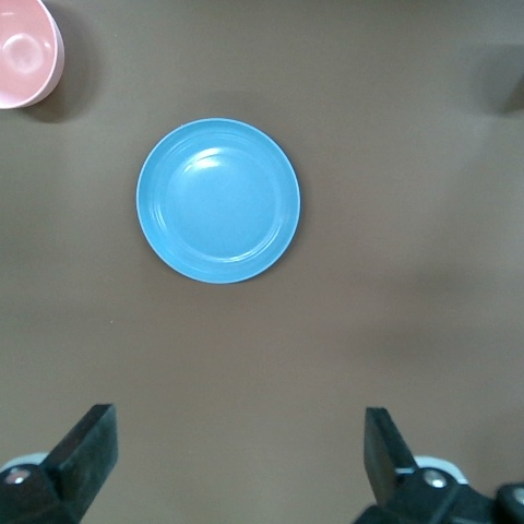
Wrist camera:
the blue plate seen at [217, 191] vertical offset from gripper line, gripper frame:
10.7 cm up
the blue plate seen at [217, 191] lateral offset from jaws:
5.3 cm to the left
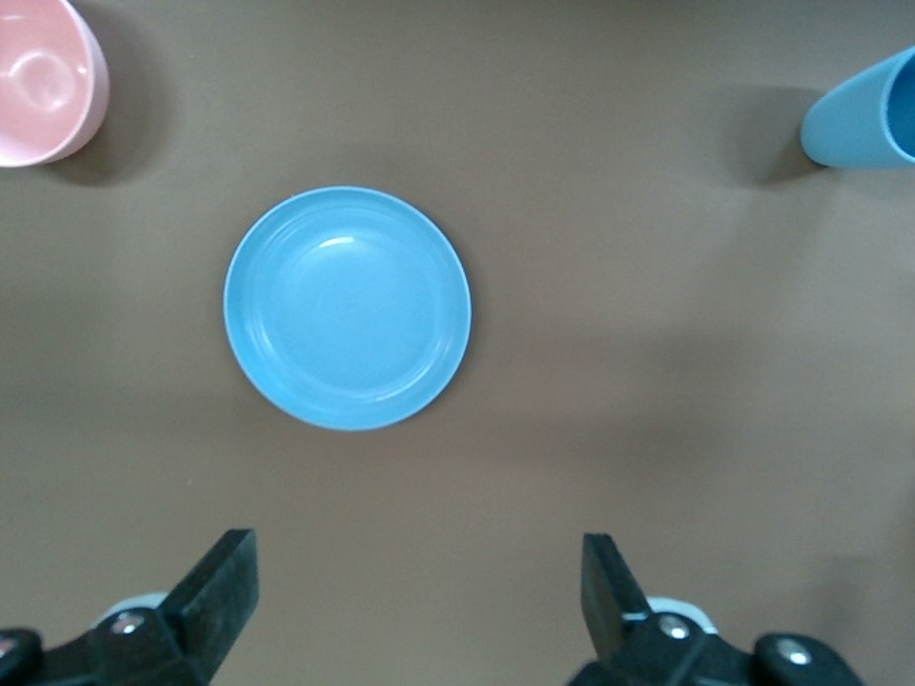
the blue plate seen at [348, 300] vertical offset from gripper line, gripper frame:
6.2 cm up
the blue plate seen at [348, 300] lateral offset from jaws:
8.0 cm to the left
